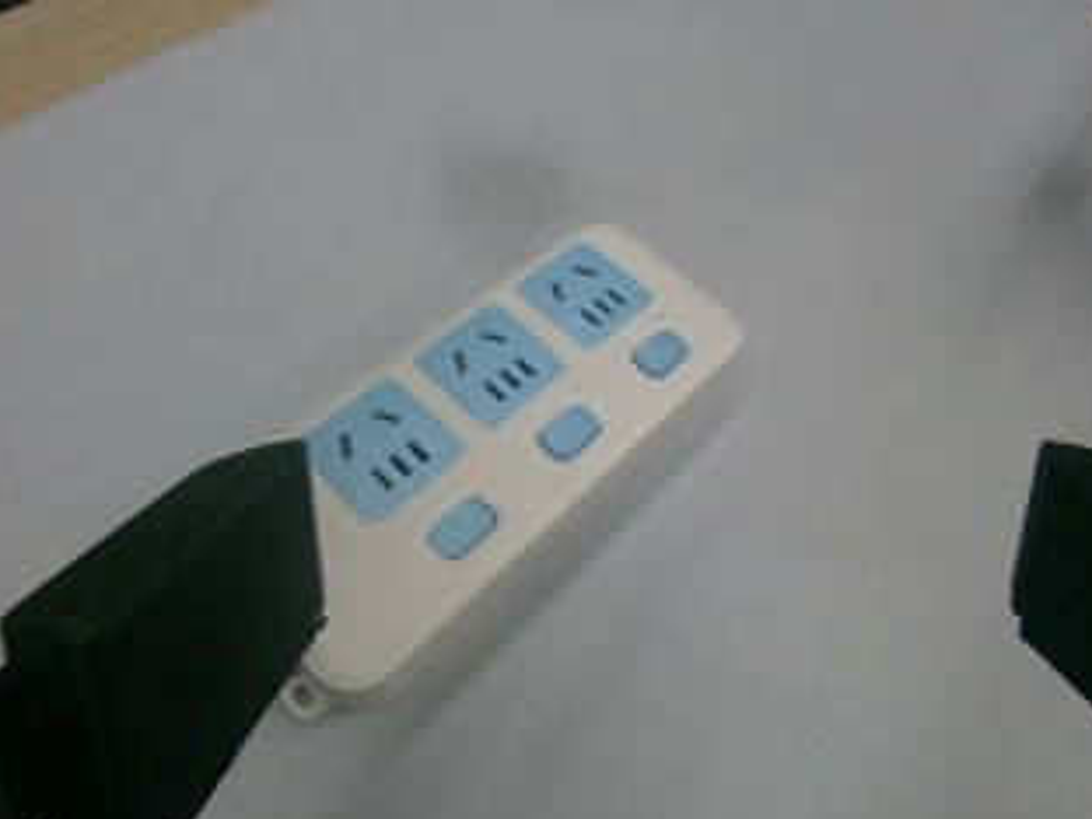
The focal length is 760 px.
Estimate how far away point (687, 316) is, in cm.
25.1
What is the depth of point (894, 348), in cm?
29.7
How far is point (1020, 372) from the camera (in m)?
0.30
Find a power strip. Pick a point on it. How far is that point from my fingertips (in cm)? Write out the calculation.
Where the fingertips would meet: pixel (660, 470), depth: about 11.4 cm
Power strip: pixel (530, 435), depth: about 22.0 cm
Forward = object depth - fingertip depth = 22.0 - 11.4 = 10.6 cm
Right of the fingertips: about -2.8 cm
Down from the fingertips: about -0.3 cm
Total distance = sqrt(forward^2 + right^2 + down^2) = sqrt(10.6^2 + (-2.8)^2 + (-0.3)^2) = 11.0 cm
